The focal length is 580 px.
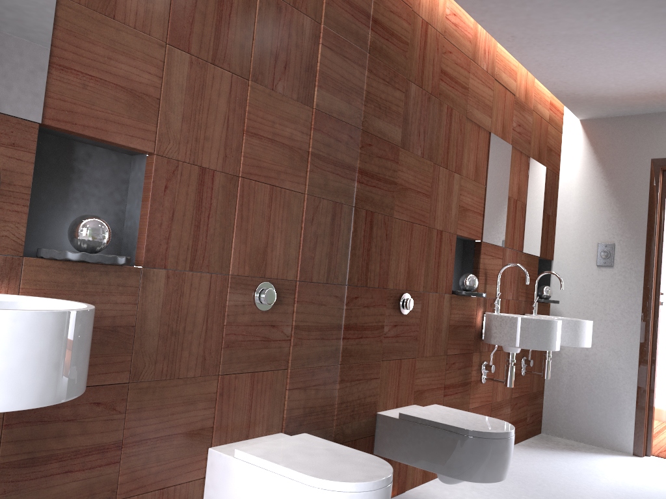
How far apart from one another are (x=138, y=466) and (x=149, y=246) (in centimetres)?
61

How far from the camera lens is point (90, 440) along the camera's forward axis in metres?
1.49

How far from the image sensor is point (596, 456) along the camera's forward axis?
1.68m

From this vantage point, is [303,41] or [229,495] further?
[303,41]

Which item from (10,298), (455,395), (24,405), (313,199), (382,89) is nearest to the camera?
(24,405)

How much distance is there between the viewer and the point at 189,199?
1.71m

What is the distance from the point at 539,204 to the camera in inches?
73.2

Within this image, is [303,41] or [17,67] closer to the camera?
[17,67]

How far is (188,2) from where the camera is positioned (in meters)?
1.68

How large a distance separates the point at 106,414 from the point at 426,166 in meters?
1.35

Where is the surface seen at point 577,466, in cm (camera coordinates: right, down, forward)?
(73, 64, 171)

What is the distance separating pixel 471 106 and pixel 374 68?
49cm

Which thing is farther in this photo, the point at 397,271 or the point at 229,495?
the point at 397,271

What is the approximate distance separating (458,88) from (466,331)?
2.87ft

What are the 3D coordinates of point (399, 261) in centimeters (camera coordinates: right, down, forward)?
(25, 5, 217)

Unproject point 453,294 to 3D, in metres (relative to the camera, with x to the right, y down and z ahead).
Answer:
(0.42, 0.16, 2.02)

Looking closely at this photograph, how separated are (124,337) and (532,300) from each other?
4.06 feet

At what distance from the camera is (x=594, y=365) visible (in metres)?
1.71

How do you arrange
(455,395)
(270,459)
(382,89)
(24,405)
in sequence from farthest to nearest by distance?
(382,89), (455,395), (270,459), (24,405)

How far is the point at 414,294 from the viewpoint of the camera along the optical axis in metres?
2.11

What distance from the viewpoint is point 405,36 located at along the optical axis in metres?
2.26

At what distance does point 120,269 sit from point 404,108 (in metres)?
1.24

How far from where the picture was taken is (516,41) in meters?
1.97
